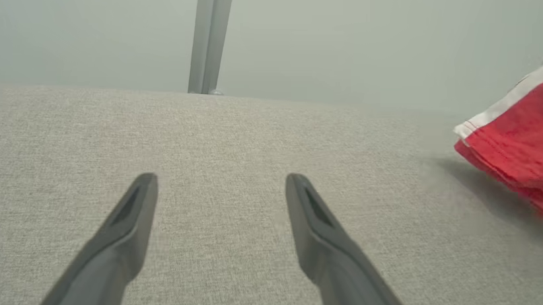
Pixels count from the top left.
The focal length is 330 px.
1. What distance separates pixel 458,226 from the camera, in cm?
29.5 cm
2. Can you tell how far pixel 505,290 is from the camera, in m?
0.248 m
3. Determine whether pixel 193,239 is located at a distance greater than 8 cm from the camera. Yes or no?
Yes
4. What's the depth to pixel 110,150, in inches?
9.8 in
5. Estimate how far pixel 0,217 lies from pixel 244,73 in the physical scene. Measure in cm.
62.5 cm
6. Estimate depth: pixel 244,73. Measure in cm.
74.6 cm
